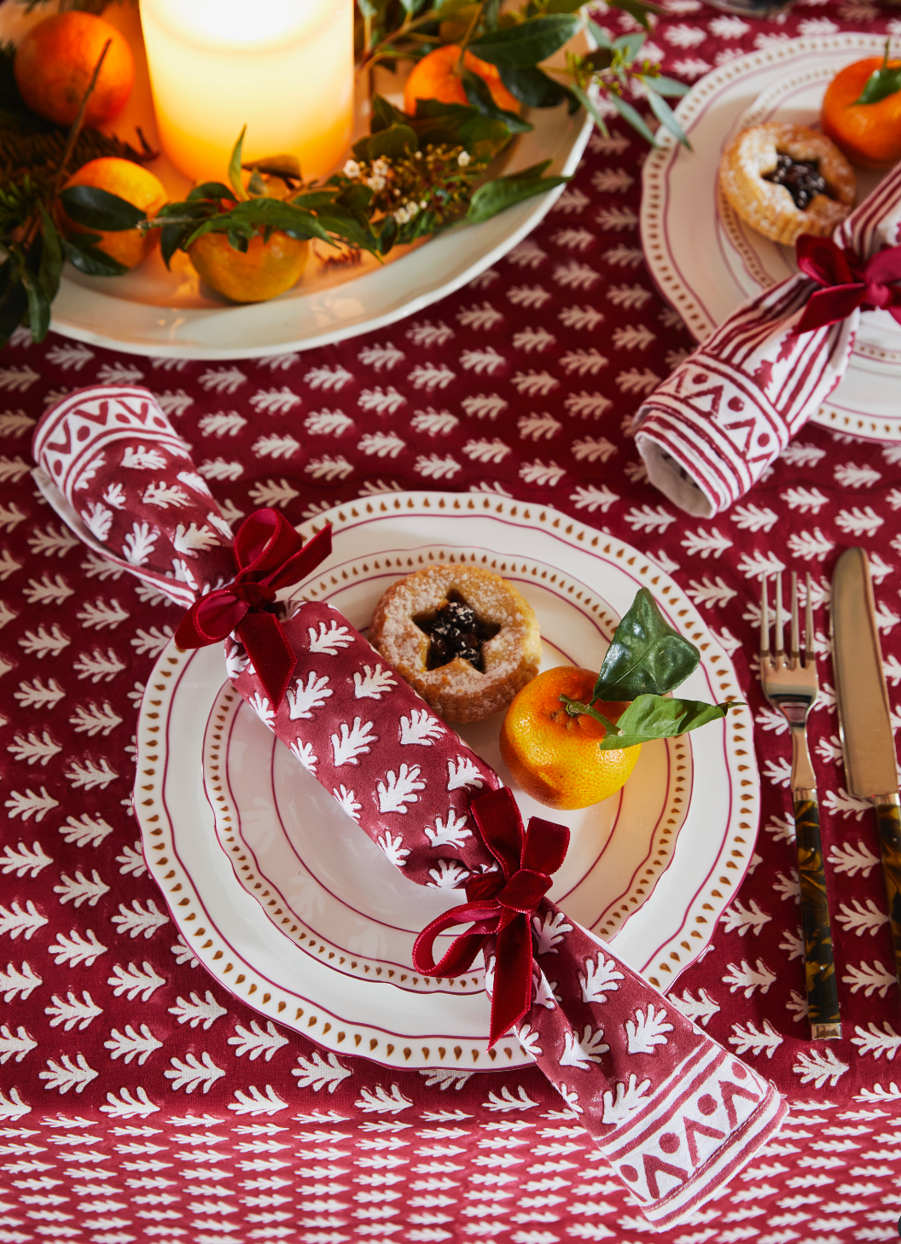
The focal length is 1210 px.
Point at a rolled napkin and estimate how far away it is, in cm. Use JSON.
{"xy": [439, 831], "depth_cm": 47.7}
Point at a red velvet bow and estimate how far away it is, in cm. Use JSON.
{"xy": [501, 906], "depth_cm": 46.6}
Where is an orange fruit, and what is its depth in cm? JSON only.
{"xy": [563, 741], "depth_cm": 49.2}
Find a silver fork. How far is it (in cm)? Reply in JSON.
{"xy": [794, 706], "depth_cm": 57.0}
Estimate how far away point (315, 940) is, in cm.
50.3
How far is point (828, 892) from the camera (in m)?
0.534
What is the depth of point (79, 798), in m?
0.540
